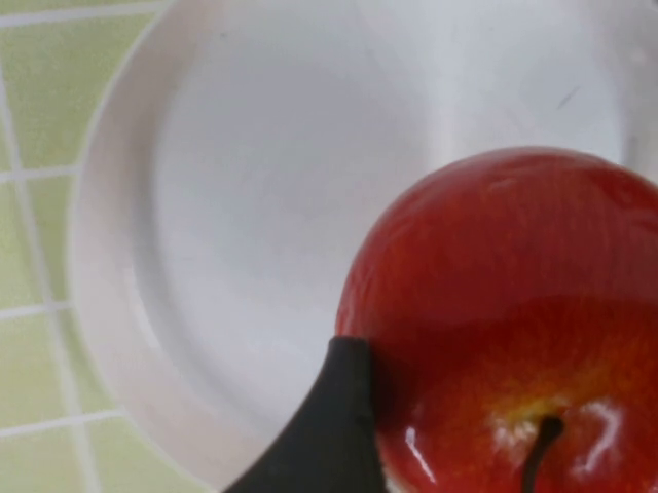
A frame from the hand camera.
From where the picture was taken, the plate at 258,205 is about 0.19m away.
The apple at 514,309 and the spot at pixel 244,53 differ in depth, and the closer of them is the apple at 514,309.
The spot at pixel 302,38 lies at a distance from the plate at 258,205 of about 0.05m.
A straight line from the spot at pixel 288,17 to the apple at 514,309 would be 0.11m long.
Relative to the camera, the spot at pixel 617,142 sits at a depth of 0.20m.
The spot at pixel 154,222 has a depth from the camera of 0.18m.
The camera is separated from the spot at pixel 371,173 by 0.19m.
